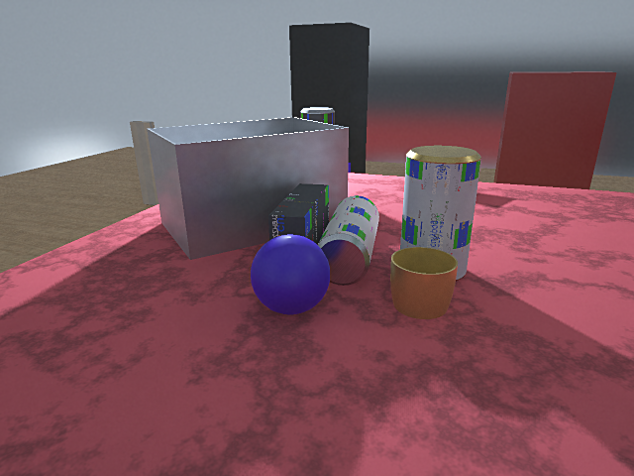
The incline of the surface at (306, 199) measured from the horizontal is 0 degrees.
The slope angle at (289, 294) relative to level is 89 degrees.
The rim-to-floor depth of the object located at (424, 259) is 4 centimetres.
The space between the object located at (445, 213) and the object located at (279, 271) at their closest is 9 centimetres.
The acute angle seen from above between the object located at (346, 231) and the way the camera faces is 12 degrees.
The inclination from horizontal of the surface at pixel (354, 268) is 90 degrees.
